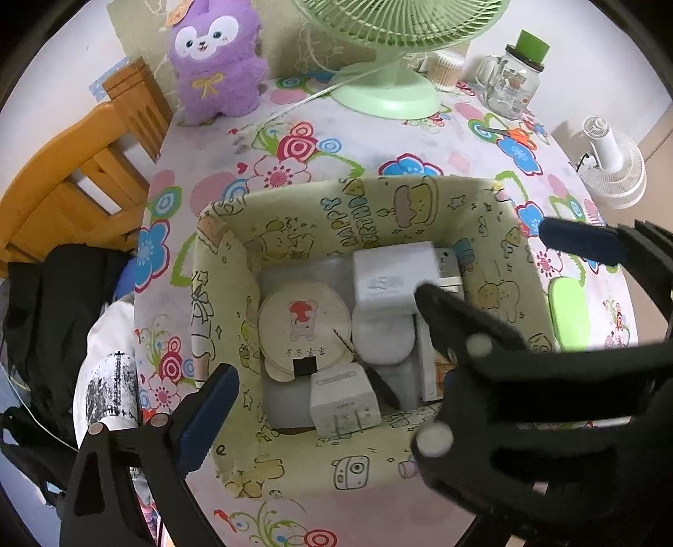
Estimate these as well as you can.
> Is it the spot at 412,180 or the spot at 298,86 that's closer to the camera? Reply in plain English.
The spot at 412,180, I think.
> Is it the spot at 181,368 or the spot at 302,455 that's closer to the camera? Reply in plain English.
The spot at 302,455, I think.
> Is it the spot at 547,340 or the spot at 172,314 that's closer to the camera? Reply in plain English.
The spot at 547,340, I think.
> Along the viewing direction, how far away is the spot at 457,144, in centimeters? Reply in plain English.
It's 27.7 cm away.
